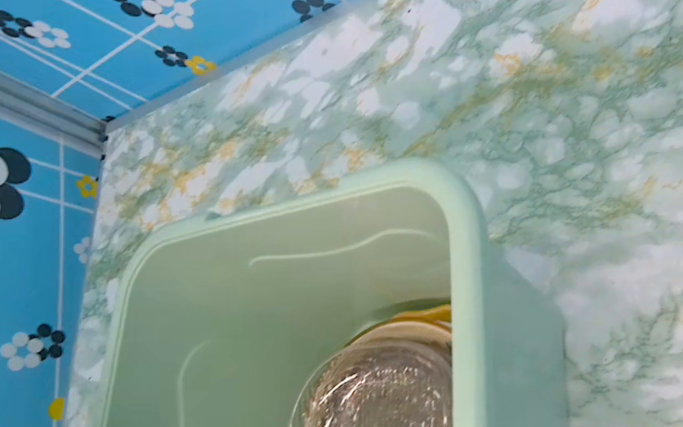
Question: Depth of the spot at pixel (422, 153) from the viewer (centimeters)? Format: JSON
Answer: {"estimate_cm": 50.7}

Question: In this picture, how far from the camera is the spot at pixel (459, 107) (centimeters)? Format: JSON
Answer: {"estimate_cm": 49.8}

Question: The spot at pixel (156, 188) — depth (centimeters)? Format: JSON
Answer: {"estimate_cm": 75.4}

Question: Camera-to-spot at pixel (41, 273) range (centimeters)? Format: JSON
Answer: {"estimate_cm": 87.7}

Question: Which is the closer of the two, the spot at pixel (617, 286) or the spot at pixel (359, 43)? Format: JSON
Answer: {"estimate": "spot at pixel (617, 286)"}

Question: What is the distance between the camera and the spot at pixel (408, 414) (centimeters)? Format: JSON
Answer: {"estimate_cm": 35.9}

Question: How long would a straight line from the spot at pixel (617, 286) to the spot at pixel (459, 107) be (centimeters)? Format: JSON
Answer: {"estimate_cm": 21.7}

